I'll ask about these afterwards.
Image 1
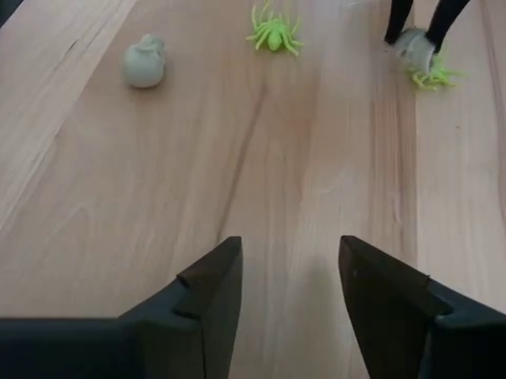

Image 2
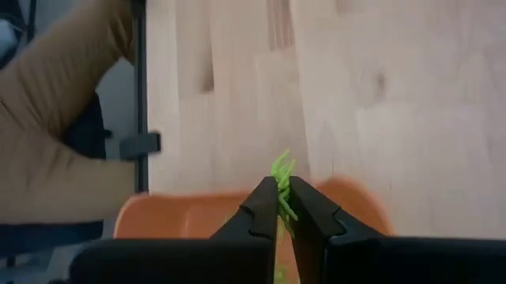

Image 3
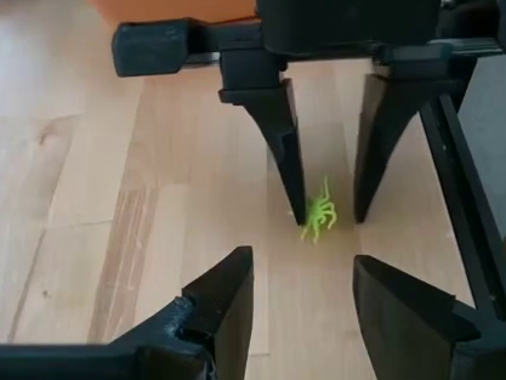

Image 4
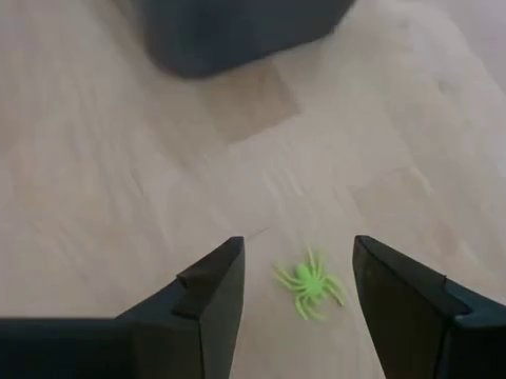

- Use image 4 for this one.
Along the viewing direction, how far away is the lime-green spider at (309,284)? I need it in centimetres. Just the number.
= 17.0
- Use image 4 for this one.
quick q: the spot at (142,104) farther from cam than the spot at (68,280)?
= Yes.
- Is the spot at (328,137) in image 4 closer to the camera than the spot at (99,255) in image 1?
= No.
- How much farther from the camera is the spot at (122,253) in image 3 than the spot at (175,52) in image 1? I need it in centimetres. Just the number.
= 6.8
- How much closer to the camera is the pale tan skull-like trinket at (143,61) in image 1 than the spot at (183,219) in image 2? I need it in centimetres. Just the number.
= 12.6
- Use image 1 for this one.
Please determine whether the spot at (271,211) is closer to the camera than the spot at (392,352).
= No.
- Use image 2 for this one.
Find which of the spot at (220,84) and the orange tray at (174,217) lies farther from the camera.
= spot at (220,84)
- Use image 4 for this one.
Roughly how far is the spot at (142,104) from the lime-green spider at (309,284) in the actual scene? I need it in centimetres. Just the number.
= 12.9
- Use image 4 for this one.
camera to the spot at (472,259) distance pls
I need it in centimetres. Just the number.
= 18.9
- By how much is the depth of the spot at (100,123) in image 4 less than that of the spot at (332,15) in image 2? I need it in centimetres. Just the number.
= 8.7
